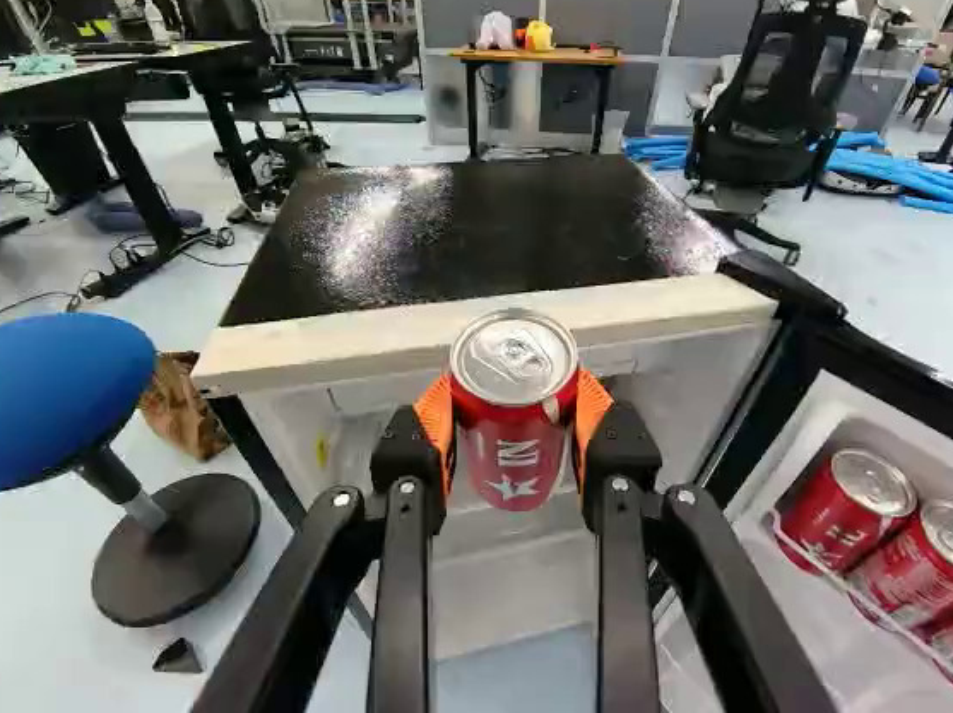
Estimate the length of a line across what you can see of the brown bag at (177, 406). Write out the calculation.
Real size ≈ 29.6 cm
Endpoints: (157, 353), (197, 459)
Size in the image = sqrt((197 - 157)^2 + (459 - 353)^2) = 113 px
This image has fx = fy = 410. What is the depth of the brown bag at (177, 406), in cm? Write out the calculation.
Depth = focal length * real size / size in the image = 410 * 29.6 / 113 = 107.4 cm
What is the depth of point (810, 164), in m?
1.72
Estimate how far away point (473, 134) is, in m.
2.82
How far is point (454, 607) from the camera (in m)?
0.76
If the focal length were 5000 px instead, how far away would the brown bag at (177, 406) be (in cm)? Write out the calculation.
Depth = focal length * real size / size in the image = 5000 * 29.6 / 113 = 1309.7 cm
